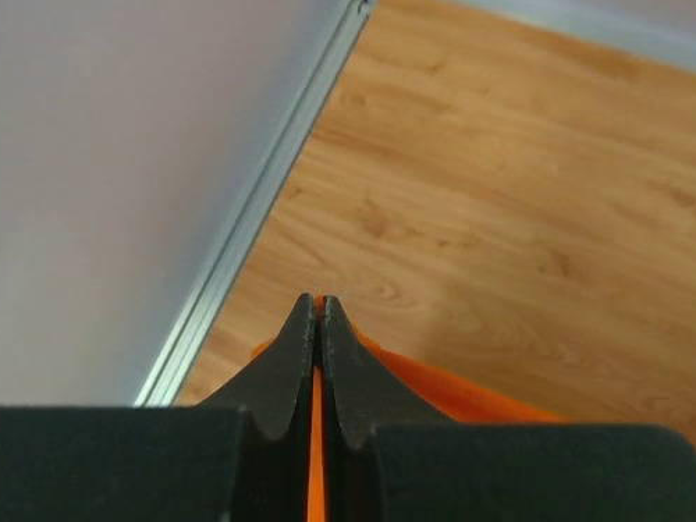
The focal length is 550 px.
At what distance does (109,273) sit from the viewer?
0.44 m

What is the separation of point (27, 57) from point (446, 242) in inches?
15.27

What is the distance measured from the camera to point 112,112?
37.1 centimetres

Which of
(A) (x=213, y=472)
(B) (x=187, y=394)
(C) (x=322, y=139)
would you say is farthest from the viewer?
(C) (x=322, y=139)

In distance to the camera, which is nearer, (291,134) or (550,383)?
(550,383)

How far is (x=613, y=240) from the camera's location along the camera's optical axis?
527mm

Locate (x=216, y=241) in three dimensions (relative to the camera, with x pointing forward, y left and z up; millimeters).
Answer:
(588, 144, 21)

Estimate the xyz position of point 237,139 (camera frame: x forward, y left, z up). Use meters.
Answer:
(0.561, 0.116, 0.127)

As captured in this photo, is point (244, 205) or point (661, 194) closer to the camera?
point (661, 194)

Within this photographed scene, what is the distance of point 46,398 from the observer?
0.43 meters

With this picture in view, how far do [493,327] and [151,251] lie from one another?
326mm

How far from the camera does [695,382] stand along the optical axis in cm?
49.1

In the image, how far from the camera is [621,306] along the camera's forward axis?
0.51 metres

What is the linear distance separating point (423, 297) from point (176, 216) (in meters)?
0.25

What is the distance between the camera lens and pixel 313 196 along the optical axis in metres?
0.57

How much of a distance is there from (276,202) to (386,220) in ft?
0.39

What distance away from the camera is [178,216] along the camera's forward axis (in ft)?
1.68

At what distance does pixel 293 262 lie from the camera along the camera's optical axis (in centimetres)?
55.6

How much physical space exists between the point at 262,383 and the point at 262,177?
1.779 ft

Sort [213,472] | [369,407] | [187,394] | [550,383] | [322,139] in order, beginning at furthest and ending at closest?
[322,139], [187,394], [550,383], [369,407], [213,472]

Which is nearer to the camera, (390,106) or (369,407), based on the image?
(369,407)

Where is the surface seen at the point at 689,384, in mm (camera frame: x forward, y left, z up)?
(491, -299, -108)

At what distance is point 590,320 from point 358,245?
0.23 m
